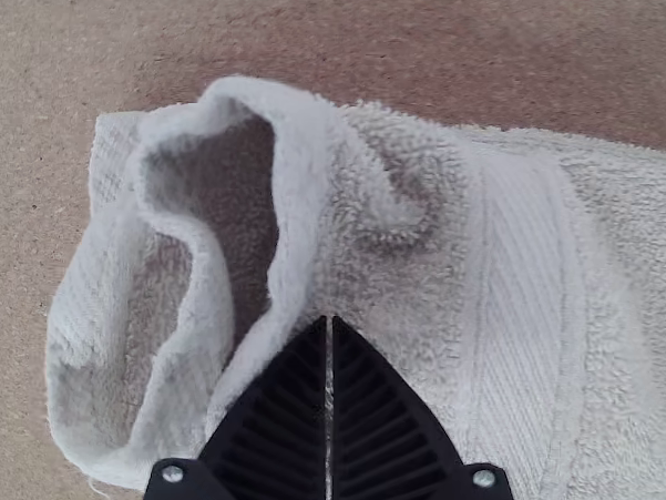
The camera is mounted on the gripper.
Could you check if the towel located at <408, 300> is closer to the camera than 2.6 inches?
No.
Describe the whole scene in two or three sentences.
An off-white terry towel with a woven band lies on a speckled brown surface, its left end curled into open folds. Two black, ribbed gripper fingers come in from the bottom edge, with their tips close together. The towel runs out of view on the right.
In this picture, how far from the camera is the spot at <487, 485>, in inches?
About 3.6 inches.
How far does the spot at <645, 369> sit from the towel located at <408, 300>, in inches?
About 3.1 inches.
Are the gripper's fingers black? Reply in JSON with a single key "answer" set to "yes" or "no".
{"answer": "yes"}
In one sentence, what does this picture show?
A pale, crumpled terry towel lies on a brownish surface, with a black two-fingered gripper in front of it.
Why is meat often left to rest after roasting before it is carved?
Resting helps the meat keep its juices when it is cut.
